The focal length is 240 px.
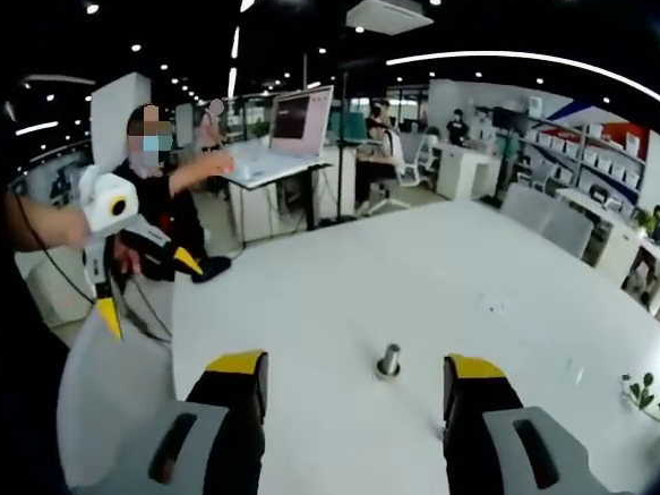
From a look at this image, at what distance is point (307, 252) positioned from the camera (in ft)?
1.946

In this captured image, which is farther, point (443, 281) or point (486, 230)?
point (486, 230)

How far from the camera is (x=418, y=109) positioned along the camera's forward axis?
12.885ft

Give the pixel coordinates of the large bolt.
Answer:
[388,361]

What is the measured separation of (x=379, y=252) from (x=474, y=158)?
9.565 ft

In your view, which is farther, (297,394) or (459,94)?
(459,94)

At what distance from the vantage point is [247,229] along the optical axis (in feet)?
6.428

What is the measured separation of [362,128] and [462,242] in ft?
4.629

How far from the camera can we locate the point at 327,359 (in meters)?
0.331

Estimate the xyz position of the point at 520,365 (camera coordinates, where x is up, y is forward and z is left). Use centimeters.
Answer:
(-19.8, 27.3, -31.6)

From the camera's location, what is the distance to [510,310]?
1.256 feet

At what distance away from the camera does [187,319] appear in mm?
389

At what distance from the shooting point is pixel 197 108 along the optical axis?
9.595ft

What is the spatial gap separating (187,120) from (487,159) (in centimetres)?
453.9

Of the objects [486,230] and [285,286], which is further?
[486,230]

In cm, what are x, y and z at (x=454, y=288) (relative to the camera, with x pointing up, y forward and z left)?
(-8.6, 46.0, -26.5)

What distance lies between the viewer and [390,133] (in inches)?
79.20

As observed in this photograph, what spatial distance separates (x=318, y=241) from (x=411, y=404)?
461 mm
